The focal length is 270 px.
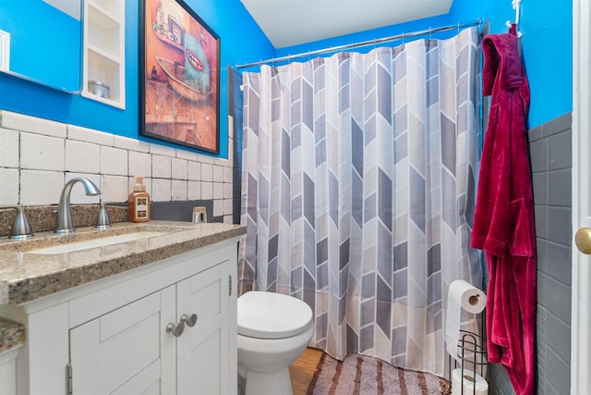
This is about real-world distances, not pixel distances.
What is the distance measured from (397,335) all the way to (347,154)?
1.10 m

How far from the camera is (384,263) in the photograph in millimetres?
1572

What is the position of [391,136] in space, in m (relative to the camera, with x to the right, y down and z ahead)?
(0.56, -0.35, 1.55)

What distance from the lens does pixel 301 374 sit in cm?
152

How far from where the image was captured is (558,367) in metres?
0.74

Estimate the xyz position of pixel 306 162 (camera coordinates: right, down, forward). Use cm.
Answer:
(7, -23, 172)

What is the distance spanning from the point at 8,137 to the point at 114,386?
0.75m

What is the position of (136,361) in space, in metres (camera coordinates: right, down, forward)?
(-0.35, 0.36, 0.59)

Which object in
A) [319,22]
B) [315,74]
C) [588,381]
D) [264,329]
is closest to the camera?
[588,381]

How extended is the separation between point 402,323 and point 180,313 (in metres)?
1.32

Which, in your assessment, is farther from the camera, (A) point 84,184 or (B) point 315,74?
(B) point 315,74

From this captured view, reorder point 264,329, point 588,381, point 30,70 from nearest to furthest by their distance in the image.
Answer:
1. point 588,381
2. point 30,70
3. point 264,329

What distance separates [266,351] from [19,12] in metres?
1.42

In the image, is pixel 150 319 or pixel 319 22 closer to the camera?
pixel 150 319

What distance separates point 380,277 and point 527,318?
29.6 inches

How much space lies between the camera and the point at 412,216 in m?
1.50

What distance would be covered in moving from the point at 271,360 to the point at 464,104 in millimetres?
1533

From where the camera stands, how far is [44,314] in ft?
1.37

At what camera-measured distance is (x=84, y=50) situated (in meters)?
0.96

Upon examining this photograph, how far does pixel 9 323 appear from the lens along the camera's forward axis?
40 cm

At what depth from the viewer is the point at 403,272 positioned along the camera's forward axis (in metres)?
1.55

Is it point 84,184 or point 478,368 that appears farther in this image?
point 478,368

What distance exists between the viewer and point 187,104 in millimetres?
1438
